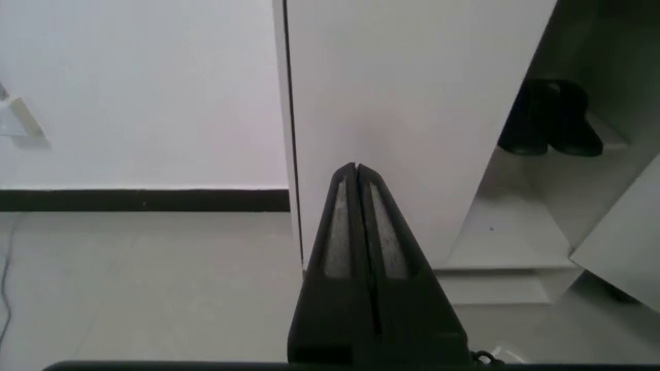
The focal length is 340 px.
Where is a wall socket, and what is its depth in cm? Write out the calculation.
Position in the image: (19, 125)
Endpoints: (21, 98), (21, 136)
Span in pixels = 136 - 98 = 38 px
Actual span ~ 8.3 cm
Distance from the camera = focal length * actual span / span in pixels = 340 * 8.3 / 38 = 74.3 cm
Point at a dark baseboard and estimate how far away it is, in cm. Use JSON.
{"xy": [67, 200], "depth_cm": 85.9}
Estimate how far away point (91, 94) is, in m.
0.68
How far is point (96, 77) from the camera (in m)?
0.66
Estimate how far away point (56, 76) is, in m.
0.66
